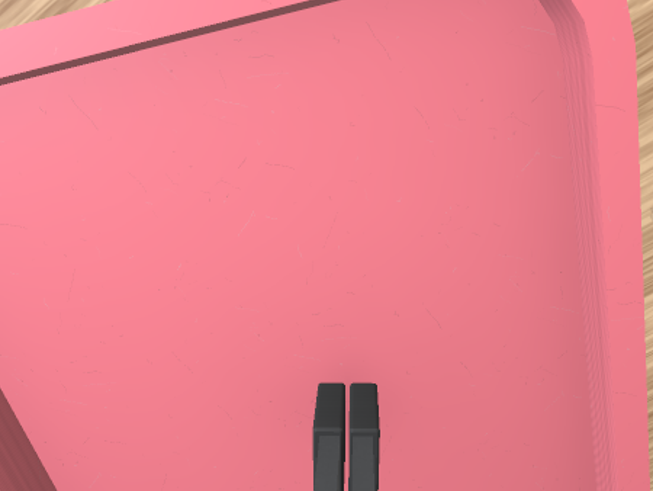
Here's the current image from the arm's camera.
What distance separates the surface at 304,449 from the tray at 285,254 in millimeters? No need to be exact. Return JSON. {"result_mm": 53}
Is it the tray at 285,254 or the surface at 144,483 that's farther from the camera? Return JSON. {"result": "surface at 144,483"}
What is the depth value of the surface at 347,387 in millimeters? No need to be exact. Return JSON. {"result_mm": 120}
